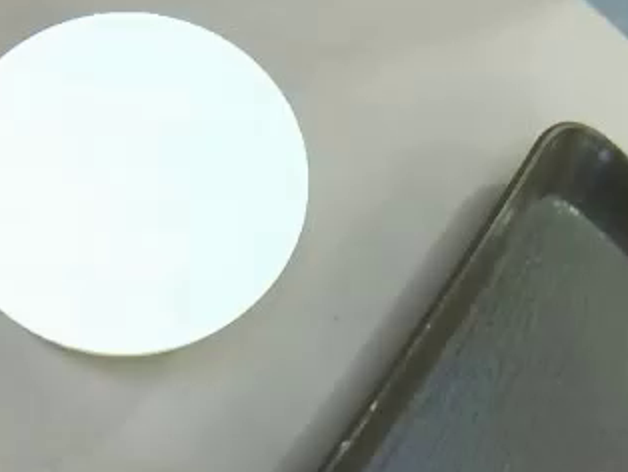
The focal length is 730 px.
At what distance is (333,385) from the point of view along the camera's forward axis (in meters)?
0.257

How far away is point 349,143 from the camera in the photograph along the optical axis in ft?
0.945

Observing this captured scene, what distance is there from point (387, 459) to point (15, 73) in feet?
0.601

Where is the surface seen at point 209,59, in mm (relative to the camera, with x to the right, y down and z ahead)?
(-33, -59, 233)

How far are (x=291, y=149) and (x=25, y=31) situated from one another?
0.417 ft

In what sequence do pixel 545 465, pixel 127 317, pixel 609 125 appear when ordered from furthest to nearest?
1. pixel 609 125
2. pixel 545 465
3. pixel 127 317

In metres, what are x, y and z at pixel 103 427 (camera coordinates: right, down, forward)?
(-0.072, 0.064, 0.233)

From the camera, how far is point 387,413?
10.03 inches

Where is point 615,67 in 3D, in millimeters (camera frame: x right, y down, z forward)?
(151, -88, 340)

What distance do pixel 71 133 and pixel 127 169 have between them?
22 mm

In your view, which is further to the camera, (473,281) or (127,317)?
(473,281)

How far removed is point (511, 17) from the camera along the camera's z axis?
0.331 meters

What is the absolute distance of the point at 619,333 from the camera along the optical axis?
0.957ft

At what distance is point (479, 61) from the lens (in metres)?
0.317

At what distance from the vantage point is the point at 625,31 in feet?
4.882

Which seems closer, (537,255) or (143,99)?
(143,99)

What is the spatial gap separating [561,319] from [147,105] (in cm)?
18.1

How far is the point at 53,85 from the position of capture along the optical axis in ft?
0.729

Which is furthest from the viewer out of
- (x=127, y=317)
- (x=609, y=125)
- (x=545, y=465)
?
(x=609, y=125)

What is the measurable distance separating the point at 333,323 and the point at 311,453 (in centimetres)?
4.8

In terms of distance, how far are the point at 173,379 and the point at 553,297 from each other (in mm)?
156

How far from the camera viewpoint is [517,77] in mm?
320
